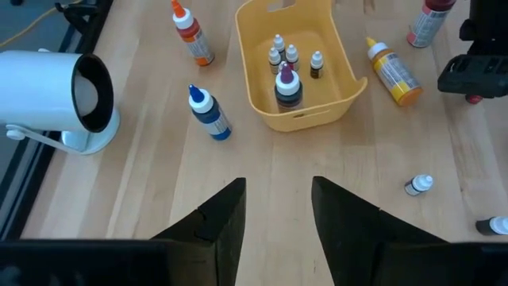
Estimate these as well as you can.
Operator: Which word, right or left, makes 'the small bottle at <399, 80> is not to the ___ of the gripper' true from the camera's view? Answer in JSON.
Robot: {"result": "left"}
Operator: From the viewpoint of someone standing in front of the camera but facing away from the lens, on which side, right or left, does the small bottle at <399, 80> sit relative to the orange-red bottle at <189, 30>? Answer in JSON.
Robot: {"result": "right"}
